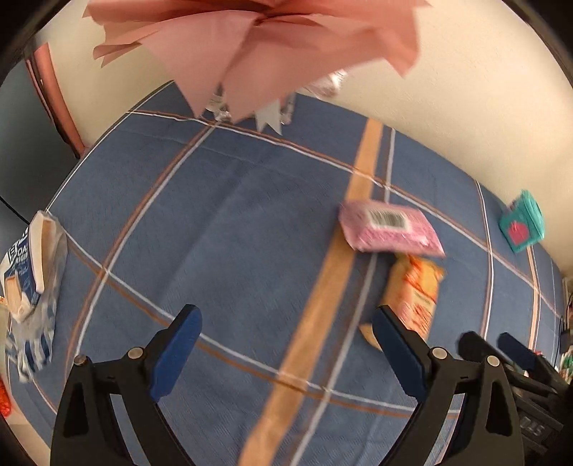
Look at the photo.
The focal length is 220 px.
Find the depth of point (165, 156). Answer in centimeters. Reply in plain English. The distance from the camera to point (165, 156) is 22.4 cm.
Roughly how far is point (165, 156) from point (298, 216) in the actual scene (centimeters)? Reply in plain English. The distance from point (165, 156) to point (298, 216) is 17.8 cm.
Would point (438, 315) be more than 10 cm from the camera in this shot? yes
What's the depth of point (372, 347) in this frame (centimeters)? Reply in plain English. The z-distance from the camera to point (372, 347) is 16.5 cm.
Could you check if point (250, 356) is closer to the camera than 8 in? yes
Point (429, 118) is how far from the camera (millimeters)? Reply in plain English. The range from the camera to point (429, 118) is 275 mm.
